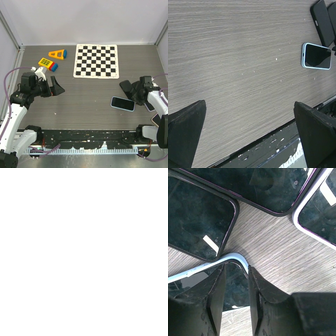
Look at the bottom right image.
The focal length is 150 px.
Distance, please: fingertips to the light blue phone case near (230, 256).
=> 20 millimetres
